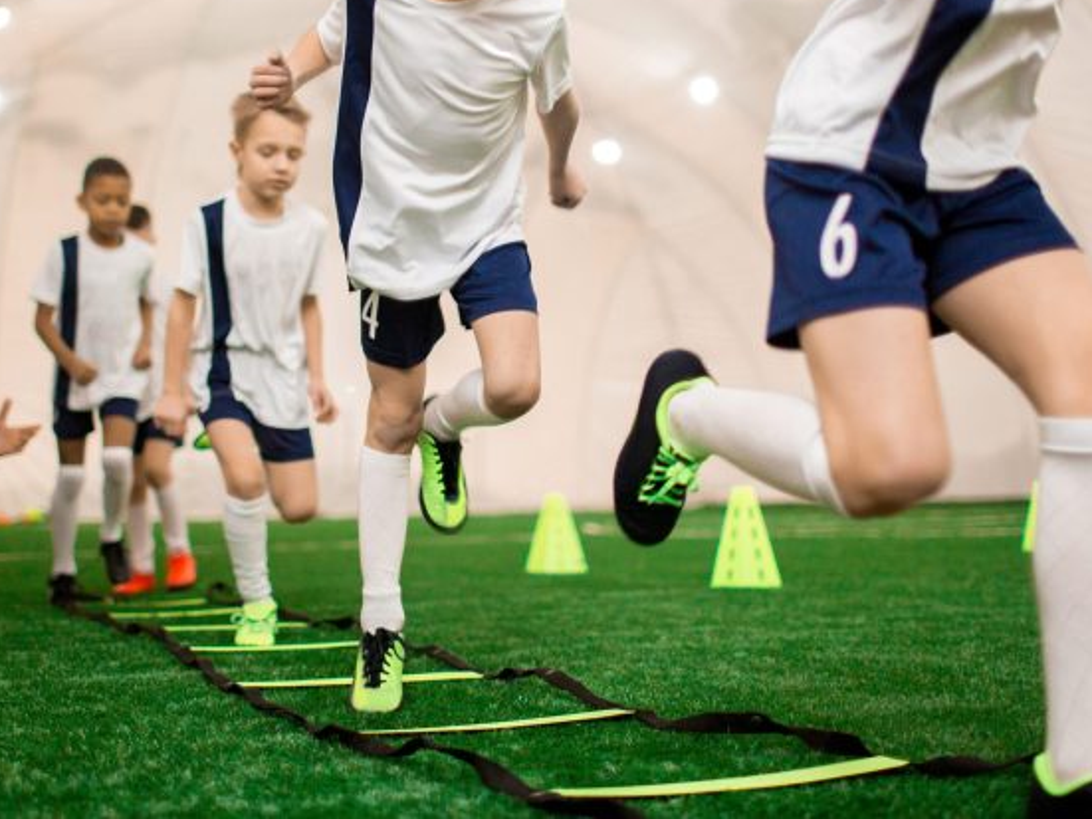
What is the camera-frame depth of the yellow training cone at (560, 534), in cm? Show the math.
Edges: (556, 493), (556, 576)
Actual size across the view ≈ 40.3 cm
Size in the image = 576 - 493 = 83 px
Focal length ≈ 1480 px
Depth = focal length * actual size / size in the image = 1480 * 40.3 / 83 = 718.6 cm
